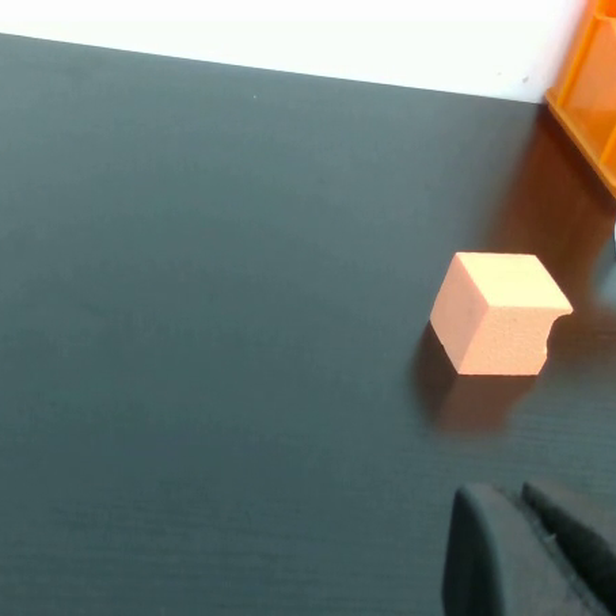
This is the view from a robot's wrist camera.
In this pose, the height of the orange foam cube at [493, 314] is 3.7 cm.
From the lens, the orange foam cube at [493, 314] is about 32.1 cm away.
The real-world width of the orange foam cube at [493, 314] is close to 5.2 cm.
